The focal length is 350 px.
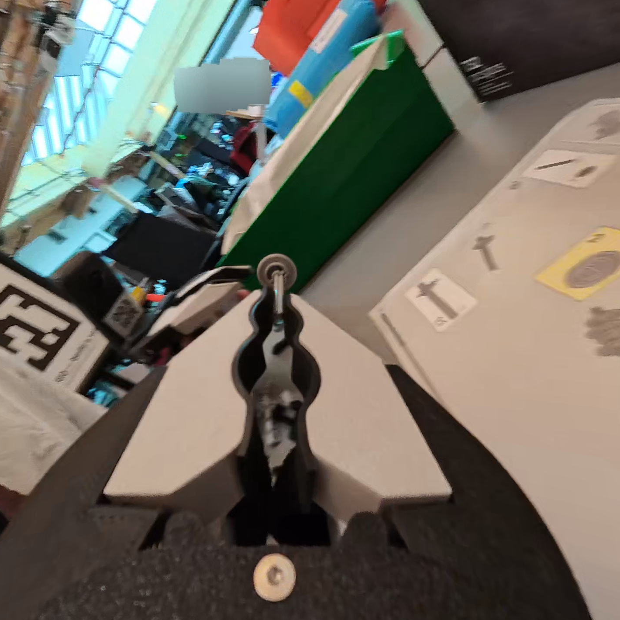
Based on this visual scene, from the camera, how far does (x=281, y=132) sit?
1.061m

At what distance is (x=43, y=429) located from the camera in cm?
37.9

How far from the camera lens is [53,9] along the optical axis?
3592mm

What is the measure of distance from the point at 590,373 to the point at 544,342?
26mm

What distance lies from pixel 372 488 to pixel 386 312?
231 millimetres

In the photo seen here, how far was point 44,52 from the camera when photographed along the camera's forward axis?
11.996 feet

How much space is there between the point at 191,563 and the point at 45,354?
2.621 ft

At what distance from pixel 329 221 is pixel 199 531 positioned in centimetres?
37.7

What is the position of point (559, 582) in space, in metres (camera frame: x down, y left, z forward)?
(0.041, -0.037, 0.053)

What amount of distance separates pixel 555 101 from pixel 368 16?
34.64 inches

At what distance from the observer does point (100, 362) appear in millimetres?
712

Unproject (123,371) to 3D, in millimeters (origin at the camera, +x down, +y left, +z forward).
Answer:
(144, 433, 765)

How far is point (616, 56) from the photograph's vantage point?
255 millimetres

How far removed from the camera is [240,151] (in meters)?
3.011

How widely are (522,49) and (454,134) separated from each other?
87mm

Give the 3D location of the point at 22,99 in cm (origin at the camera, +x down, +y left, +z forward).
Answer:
(-246.7, 343.3, 407.5)

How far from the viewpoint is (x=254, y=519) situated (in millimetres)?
240

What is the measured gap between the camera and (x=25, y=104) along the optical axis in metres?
4.180
